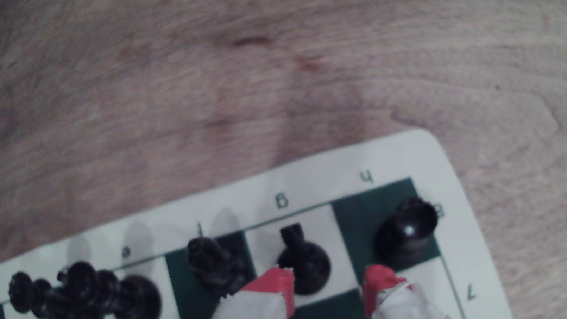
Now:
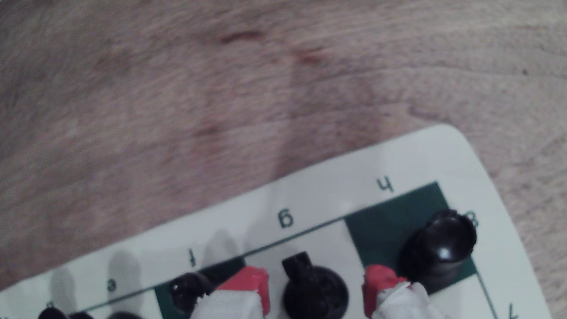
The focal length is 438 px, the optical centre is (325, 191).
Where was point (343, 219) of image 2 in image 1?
[330, 204]
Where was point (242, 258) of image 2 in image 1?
[243, 232]
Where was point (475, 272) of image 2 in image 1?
[439, 254]
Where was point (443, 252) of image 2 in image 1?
[409, 229]
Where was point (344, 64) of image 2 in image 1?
[338, 72]
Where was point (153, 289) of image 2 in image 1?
[164, 256]
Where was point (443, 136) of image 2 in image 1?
[419, 139]
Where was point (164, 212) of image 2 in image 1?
[178, 190]
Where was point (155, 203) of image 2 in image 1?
[169, 182]
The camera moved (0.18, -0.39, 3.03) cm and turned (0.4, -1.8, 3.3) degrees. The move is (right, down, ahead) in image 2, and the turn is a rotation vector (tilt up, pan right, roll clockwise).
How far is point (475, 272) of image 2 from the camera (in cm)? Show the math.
Same point in image 1: (439, 254)
Lens distortion: too large to triangulate
Depth by eye ~ 14.5 cm
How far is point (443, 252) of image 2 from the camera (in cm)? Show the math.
Same point in image 1: (409, 229)
Lens distortion: too large to triangulate
Depth by eye ~ 11.2 cm
